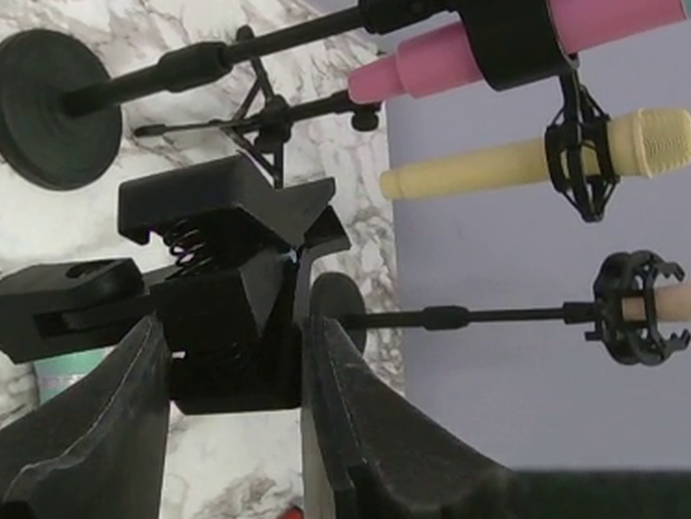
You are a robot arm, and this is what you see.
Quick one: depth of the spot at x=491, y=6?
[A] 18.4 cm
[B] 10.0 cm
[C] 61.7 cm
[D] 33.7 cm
D
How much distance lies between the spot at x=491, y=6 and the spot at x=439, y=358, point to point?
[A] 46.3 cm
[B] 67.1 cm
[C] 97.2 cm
B
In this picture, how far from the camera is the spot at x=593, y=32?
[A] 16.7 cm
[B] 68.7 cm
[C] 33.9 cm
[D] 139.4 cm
C
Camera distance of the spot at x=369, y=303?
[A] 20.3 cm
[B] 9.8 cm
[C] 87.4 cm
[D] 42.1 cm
C
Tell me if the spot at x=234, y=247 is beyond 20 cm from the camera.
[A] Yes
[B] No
B
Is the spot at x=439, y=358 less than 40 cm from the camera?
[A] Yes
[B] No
B
